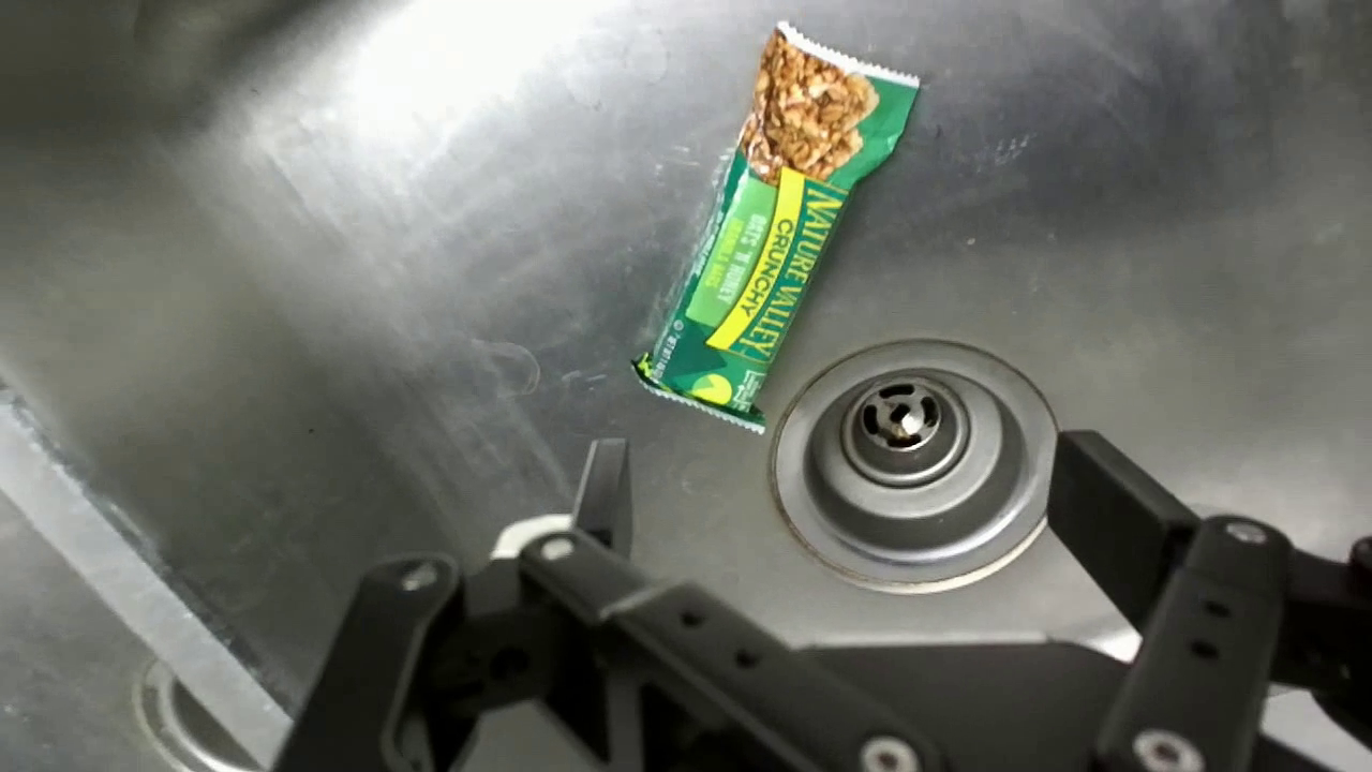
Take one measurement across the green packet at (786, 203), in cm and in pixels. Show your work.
Real size ≈ 13.2 cm
Edge pixels: (702, 409), (847, 56)
Size in pixels = √((847 − 702)² + (409 − 56)²) = 382 px
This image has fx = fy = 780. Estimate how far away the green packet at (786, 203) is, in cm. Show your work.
Distance = focal length × real size ÷ size in pixels = 780 × 13.2 ÷ 382 = 27.0 cm
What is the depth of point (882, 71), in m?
0.25
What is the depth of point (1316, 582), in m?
0.11
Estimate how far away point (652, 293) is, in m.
0.30
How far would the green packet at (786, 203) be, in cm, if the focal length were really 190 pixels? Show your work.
Distance = focal length × real size ÷ size in pixels = 190 × 13.2 ÷ 382 = 6.6 cm
